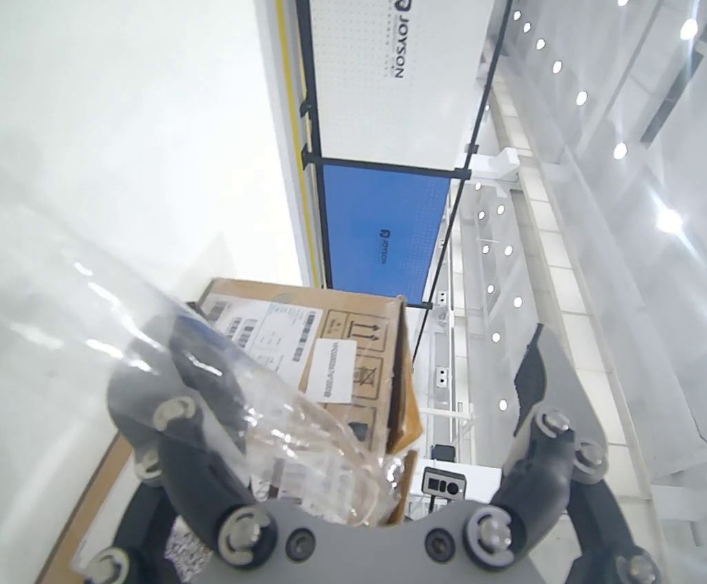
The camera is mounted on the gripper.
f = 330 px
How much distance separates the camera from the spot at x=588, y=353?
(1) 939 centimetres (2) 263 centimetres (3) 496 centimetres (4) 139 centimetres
3
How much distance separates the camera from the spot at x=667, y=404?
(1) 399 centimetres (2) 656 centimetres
1
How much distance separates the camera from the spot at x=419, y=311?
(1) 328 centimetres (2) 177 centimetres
1
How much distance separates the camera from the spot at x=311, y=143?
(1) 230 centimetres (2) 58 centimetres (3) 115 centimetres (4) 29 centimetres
1
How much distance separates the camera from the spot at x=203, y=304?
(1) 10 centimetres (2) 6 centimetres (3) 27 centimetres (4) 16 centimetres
3
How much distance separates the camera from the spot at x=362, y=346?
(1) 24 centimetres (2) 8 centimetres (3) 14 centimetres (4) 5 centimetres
1
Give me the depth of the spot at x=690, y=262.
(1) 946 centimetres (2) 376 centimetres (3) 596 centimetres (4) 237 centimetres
2
